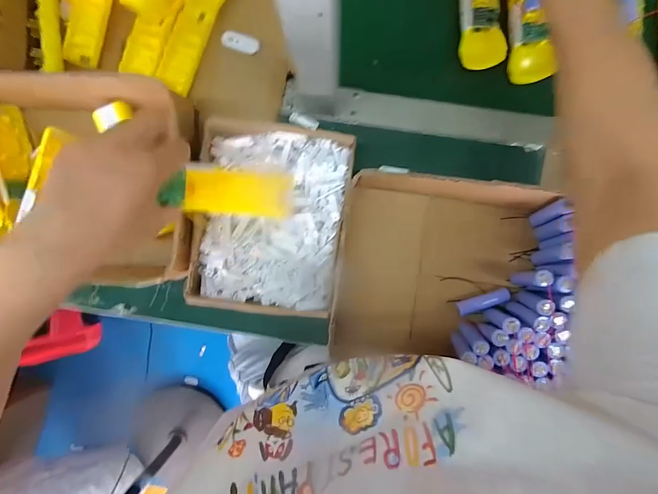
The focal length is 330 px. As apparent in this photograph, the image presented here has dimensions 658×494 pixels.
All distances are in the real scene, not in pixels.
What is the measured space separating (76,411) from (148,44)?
1.425 meters

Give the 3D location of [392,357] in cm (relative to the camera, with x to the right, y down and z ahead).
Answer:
(5.6, 9.8, 29.1)

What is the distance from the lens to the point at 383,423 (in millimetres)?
251

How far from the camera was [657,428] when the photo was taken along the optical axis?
16.1cm

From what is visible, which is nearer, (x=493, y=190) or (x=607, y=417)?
(x=607, y=417)

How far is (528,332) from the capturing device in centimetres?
36.4

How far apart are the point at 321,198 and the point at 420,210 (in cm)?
14.3

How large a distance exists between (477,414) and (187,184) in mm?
290

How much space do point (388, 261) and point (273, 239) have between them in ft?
0.551

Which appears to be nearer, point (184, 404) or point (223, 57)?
point (223, 57)

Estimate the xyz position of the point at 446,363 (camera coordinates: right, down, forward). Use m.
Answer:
(0.095, 0.094, 0.265)

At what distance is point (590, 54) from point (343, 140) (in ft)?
0.748

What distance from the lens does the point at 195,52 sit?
1.391ft

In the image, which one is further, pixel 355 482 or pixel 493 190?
pixel 493 190

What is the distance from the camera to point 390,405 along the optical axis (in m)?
0.259

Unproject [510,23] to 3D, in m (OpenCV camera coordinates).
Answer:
(0.222, -0.273, 0.401)

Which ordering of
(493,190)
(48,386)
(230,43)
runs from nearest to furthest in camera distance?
(493,190) → (230,43) → (48,386)

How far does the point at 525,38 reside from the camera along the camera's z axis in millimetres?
418

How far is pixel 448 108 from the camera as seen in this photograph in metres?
0.439

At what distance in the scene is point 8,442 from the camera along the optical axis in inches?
40.34

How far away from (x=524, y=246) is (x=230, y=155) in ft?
1.267

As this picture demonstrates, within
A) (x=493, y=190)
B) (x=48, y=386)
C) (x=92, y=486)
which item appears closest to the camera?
(x=493, y=190)

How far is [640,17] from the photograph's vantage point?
39.0 centimetres
